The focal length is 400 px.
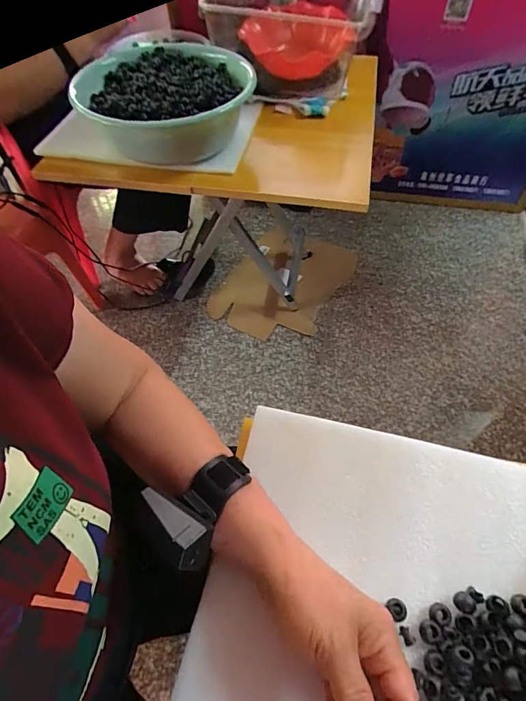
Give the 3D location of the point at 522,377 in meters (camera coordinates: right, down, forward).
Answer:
(0.653, 0.068, 1.002)

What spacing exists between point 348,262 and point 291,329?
1.098 ft

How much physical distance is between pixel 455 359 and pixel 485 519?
2.550 feet

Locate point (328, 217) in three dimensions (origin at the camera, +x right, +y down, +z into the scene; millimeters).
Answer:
(221, -445, 1331)

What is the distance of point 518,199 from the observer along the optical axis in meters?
1.331

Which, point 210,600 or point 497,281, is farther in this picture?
point 497,281

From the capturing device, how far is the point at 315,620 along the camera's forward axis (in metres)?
0.254

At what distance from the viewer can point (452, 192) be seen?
4.489ft

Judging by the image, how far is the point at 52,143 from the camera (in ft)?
2.327

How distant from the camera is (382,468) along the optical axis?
14.25 inches

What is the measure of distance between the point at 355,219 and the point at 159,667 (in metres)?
1.274

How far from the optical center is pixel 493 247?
1273 millimetres

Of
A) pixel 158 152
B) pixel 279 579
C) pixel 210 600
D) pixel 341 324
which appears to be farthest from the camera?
pixel 341 324

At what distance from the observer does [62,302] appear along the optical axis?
0.938 feet

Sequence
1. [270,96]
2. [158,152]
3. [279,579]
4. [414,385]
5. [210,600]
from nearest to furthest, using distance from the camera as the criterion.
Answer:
[279,579]
[210,600]
[158,152]
[270,96]
[414,385]

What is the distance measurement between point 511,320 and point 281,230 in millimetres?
720

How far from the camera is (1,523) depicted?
0.628 feet

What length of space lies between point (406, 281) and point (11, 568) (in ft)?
3.908

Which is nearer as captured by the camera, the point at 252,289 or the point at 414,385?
the point at 414,385

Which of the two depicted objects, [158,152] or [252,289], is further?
[252,289]

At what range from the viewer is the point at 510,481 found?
0.349 metres

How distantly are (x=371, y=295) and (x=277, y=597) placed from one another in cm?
100.1

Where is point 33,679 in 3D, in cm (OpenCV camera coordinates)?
(-11.1, 16.0, 19.3)
